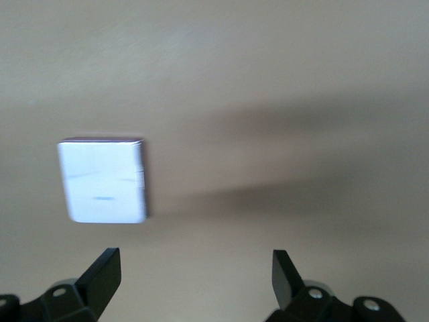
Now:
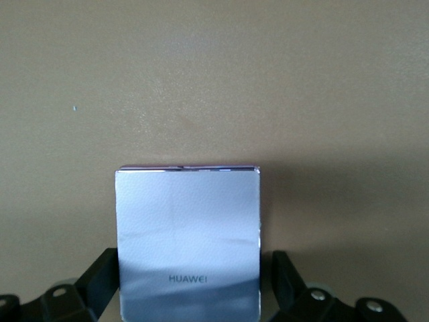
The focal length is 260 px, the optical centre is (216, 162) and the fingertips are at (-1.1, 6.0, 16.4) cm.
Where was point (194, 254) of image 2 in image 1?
[105, 186]
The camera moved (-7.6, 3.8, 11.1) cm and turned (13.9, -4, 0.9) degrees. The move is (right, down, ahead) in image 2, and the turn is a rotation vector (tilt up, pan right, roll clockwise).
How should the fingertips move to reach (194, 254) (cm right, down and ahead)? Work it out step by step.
In image 1: (105, 186)
Lens distortion: small
Corrected for the turn = (105, 186) rotated by (-13.9, 4, -0.9) degrees = (122, 253)
Parallax in x = 122 - 194 = -72 px
Pixels from centre = 122 - 216 = -94 px
Depth = (focal length · move right - pixels from centre · move ahead) / parallax = (260 · (-7.6) - (-94) · 11.1) / (-72) = (-1976 - (-1043.4)) / (-72) = -932.6 / (-72) = 13.0 cm
Right of the camera = (x - centre x) · depth / focal length = (194 - 216) · 13.0 / 260 = -1.1 cm
Down from the camera = (y - centre y) · depth / focal length = (254 - 162) · 13.0 / 260 = 4.6 cm
Offset = (right, down, depth) - fingertips = (-1.1, 4.6, 13.0) - (-1.1, 6.0, 16.4) = (0.0, -1.4, -3.4) cm
Between the fingers? maybe
